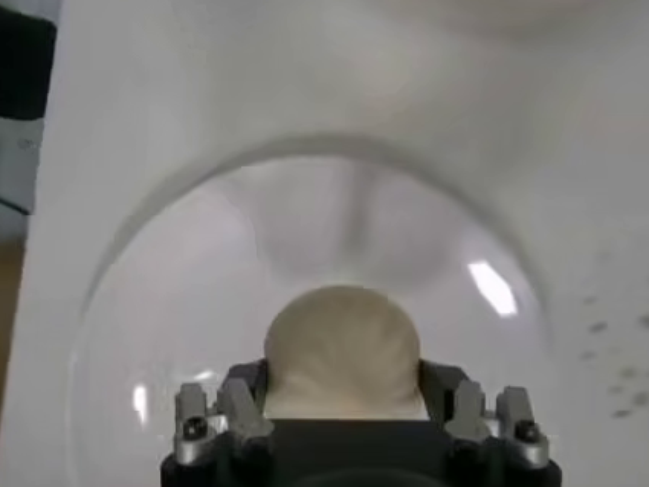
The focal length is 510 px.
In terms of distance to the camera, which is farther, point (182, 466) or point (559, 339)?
point (559, 339)

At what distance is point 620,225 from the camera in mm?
367

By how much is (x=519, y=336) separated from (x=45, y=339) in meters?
0.320

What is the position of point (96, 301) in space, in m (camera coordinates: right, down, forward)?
(-0.141, 0.036, 0.311)

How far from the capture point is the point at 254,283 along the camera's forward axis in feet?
1.104

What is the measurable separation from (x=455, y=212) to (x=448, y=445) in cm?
20.2

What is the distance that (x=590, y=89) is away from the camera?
370 millimetres

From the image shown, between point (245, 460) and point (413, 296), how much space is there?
22.0cm

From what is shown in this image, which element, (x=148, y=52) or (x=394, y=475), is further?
(x=148, y=52)

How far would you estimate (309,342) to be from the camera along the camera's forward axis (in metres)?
0.226

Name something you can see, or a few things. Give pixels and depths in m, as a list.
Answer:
- held bun (341, 350): 0.225 m

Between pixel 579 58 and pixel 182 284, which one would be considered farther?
pixel 579 58

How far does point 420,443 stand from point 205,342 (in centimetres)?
20.9

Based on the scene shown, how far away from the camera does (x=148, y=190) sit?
34.2 centimetres

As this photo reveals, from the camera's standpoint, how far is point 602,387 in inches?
14.17

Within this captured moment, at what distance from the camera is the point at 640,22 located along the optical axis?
1.233 feet

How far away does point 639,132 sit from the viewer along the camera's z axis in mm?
372

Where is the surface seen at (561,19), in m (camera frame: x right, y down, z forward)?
(0.172, -0.162, 0.371)
